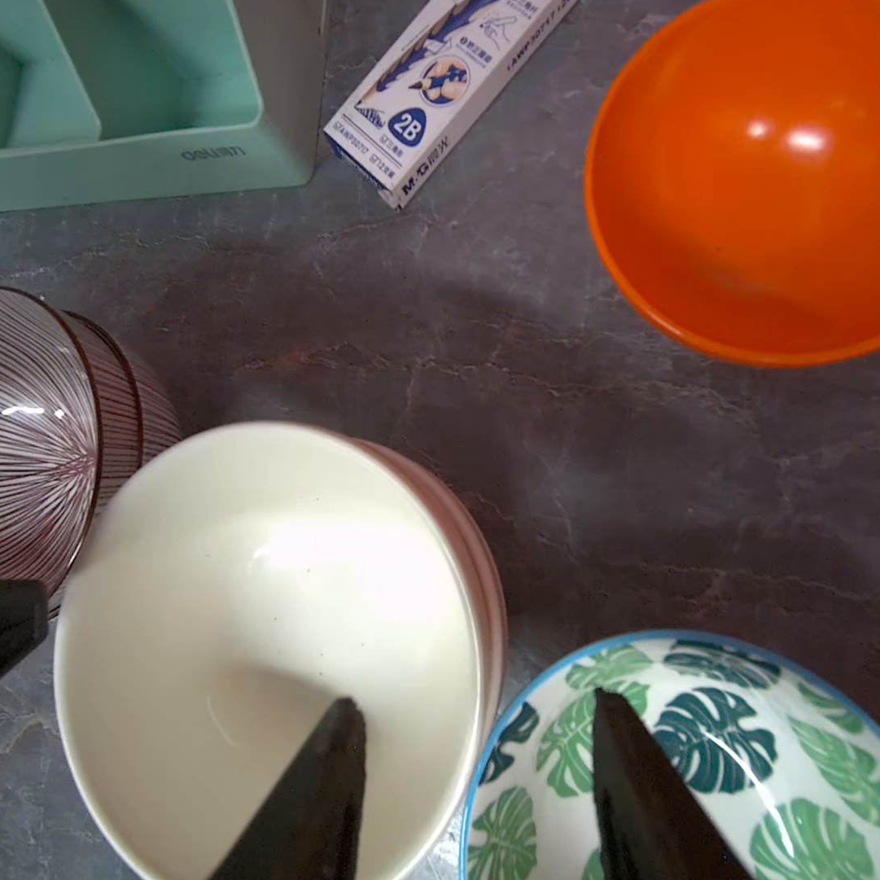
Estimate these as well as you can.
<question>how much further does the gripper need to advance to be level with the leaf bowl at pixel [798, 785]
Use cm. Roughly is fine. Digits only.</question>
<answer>4</answer>
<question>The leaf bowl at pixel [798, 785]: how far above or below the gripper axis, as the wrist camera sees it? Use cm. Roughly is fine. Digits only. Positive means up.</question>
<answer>-8</answer>
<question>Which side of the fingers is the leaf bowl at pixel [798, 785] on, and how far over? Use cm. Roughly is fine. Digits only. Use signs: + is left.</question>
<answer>-10</answer>
